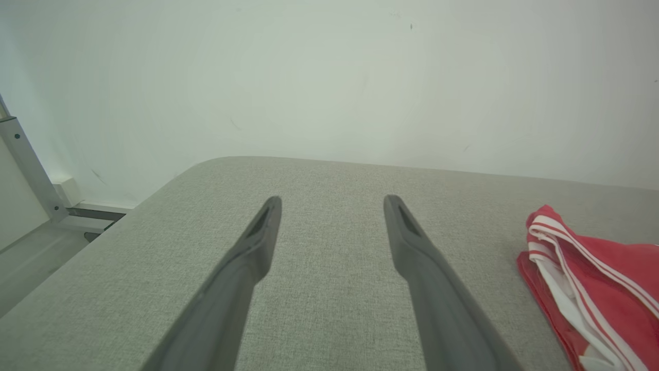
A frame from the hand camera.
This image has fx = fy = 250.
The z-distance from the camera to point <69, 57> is five hundred ninety-five millimetres.
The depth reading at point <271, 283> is two hundred thirty-one millimetres.
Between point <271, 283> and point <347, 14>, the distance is five hundred thirty-seven millimetres.
